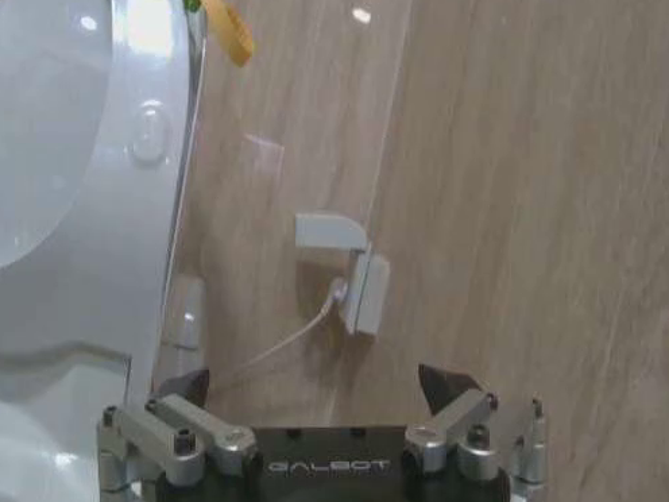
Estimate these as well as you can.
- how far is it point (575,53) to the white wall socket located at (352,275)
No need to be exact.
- 0.39 m
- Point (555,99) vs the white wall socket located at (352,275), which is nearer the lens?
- Point (555,99)
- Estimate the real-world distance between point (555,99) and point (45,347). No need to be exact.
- 0.48 m
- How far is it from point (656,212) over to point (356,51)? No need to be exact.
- 0.61 m
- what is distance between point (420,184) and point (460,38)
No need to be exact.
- 0.15 m
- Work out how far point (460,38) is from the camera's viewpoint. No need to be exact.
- 0.59 m
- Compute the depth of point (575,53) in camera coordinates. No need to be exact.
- 0.37 m
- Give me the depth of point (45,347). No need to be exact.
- 0.37 m
